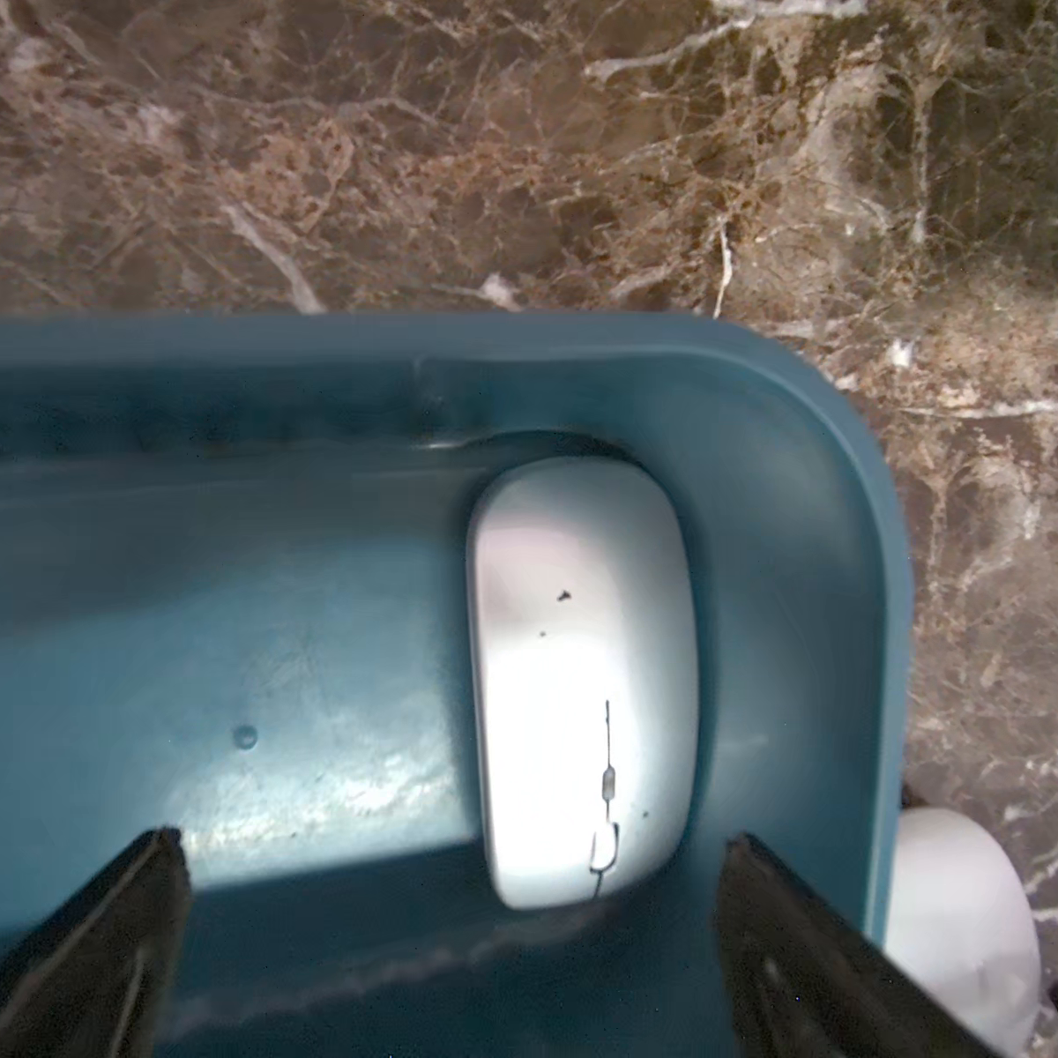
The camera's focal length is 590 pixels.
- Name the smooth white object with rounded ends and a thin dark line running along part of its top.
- A computer mouse
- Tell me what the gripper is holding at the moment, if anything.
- Nothing
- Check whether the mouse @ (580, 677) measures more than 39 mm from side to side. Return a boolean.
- true
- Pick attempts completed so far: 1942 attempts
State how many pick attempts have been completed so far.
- 1942 pick attempts have been completed so far.
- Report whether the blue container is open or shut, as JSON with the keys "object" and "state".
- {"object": "blue container", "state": "open"}
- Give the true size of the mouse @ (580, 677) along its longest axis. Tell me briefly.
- The estimate for the length of the mouse @ (580, 677) is 97 mm.
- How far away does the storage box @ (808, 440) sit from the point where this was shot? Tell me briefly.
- Looking through the camera, the storage box @ (808, 440) is about 98 mm away.
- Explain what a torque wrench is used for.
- A torque wrench is used to tighten a bolt or nut to a specific torque.
